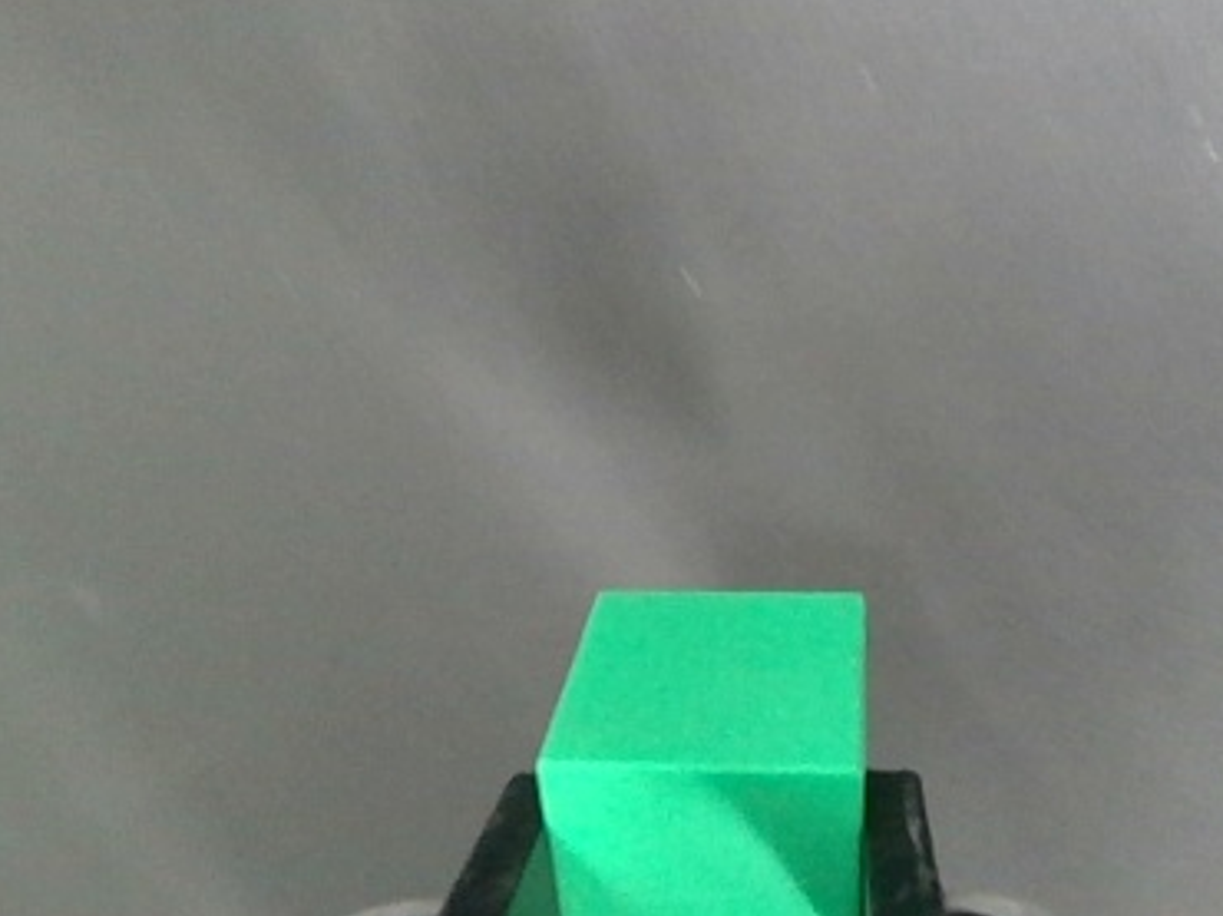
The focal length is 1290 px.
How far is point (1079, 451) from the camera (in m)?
0.219
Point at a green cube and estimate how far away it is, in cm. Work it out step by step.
Pixel: (702, 768)
Edges: (543, 796), (861, 796)
Size in the image = 861 - 543 = 318 px
Physical size ≈ 3.5 cm
Depth = focal length * physical size / size in the image = 1290 * 3.5 / 318 = 14.2 cm
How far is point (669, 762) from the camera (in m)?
0.139
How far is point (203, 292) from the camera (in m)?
0.239
